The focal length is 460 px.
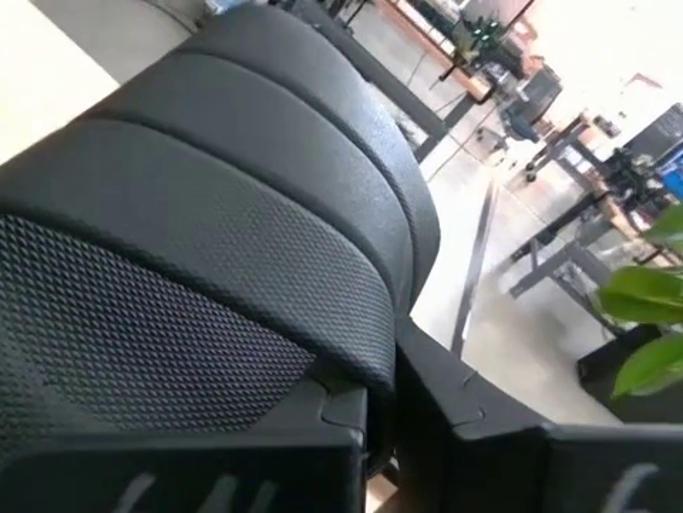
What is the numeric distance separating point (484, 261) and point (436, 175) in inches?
36.05

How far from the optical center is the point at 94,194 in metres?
0.078

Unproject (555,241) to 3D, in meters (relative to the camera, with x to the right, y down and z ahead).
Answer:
(1.615, -0.114, 3.480)

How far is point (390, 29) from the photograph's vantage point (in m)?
3.026

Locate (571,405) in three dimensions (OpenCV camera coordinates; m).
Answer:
(1.426, 0.923, 2.858)

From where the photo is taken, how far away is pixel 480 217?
400.7cm

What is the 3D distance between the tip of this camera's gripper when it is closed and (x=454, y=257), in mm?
3171

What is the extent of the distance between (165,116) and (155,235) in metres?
0.030

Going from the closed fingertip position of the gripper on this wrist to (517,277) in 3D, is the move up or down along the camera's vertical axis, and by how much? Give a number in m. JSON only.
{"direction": "down", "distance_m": 0.145}

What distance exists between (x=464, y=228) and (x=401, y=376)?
3690 mm

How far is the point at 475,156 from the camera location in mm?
4696

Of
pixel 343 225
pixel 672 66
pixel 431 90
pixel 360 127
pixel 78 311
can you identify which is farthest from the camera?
pixel 672 66

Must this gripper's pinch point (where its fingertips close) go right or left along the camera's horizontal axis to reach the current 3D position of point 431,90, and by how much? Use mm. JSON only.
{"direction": "right", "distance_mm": 588}

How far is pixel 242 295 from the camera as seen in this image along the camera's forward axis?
8.0cm

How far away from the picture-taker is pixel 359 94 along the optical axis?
12.6 centimetres

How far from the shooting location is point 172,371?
0.080 meters

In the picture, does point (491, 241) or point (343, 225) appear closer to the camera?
point (343, 225)

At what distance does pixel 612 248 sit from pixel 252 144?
396.0cm

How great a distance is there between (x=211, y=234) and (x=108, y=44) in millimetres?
2528

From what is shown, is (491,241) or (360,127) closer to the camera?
(360,127)

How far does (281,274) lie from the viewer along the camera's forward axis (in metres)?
0.085

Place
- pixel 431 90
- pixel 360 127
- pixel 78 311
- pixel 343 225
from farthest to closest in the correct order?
pixel 431 90, pixel 360 127, pixel 343 225, pixel 78 311

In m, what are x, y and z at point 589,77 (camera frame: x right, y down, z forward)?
(2.038, -1.468, 3.772)

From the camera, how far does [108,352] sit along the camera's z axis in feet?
0.253

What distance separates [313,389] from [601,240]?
394.3 cm

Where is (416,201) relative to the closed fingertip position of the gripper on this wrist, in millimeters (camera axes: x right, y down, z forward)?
(11, -33, 17)

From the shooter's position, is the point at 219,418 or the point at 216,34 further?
the point at 216,34
